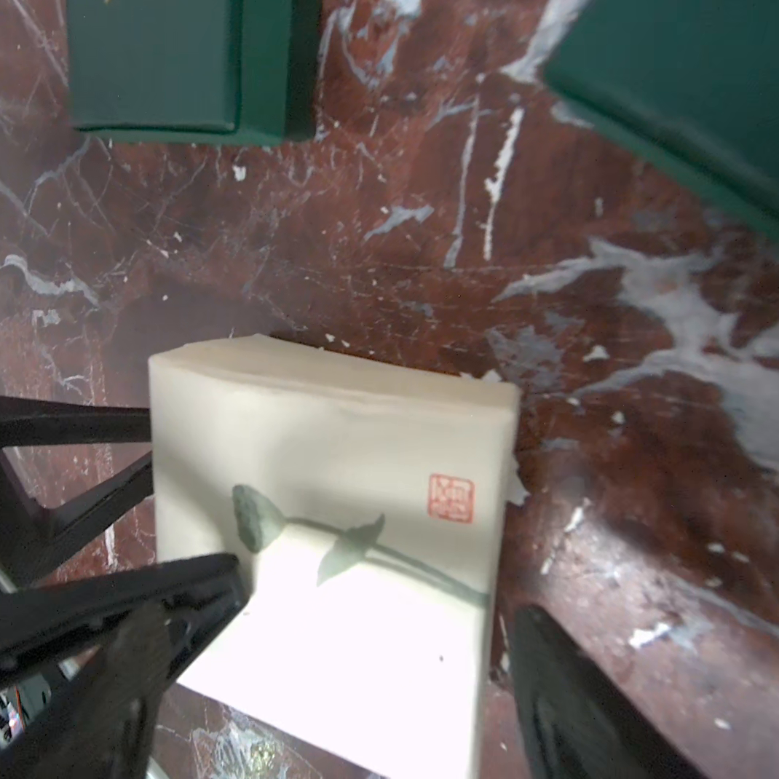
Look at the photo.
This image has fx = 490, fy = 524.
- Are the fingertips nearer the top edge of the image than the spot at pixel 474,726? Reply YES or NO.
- YES.
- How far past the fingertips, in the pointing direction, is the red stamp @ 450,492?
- 1.3 cm.
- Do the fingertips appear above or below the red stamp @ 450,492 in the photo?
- Below.
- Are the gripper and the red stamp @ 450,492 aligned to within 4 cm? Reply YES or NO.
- YES.
